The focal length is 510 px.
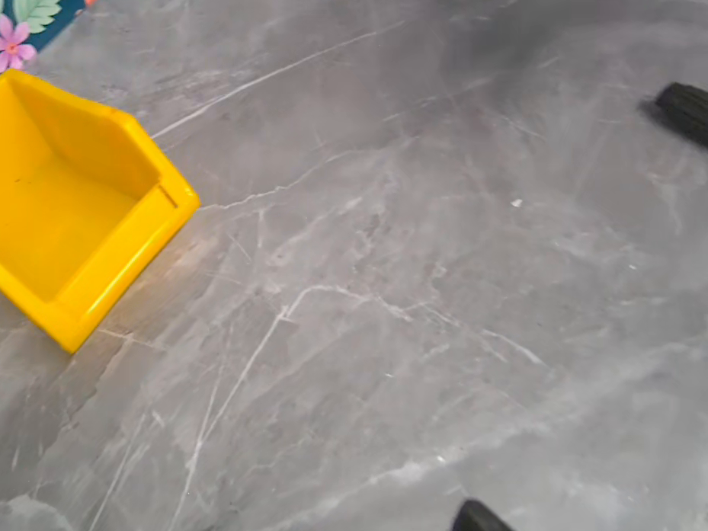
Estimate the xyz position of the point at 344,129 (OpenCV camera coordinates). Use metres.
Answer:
(-0.010, -0.095, 0.389)

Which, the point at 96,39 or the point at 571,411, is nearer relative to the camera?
the point at 571,411

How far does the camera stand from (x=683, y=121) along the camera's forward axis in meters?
0.360

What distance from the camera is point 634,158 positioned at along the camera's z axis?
0.358 meters

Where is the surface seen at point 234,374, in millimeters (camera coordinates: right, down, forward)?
(-69, 58, 287)

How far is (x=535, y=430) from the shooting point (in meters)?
0.271

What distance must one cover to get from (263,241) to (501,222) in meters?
0.142

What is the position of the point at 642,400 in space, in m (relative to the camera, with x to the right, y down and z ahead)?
(0.121, 0.055, 0.279)

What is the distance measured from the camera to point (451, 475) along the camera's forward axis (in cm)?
26.0

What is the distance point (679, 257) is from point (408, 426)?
163mm

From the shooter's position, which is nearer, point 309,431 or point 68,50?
point 309,431

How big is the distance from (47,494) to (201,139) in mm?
261

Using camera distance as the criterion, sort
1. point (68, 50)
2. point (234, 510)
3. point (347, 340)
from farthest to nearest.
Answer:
point (68, 50) > point (347, 340) > point (234, 510)

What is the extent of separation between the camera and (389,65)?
0.424 m

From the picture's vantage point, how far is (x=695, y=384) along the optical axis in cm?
28.3

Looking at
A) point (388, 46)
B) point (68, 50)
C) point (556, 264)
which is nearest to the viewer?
point (556, 264)

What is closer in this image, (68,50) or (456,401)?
(456,401)

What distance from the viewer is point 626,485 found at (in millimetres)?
259

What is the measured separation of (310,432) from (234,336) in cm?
6.8

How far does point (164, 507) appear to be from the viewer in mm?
249

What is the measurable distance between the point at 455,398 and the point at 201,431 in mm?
130

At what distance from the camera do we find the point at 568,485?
259mm

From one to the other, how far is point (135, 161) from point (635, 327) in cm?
28.6
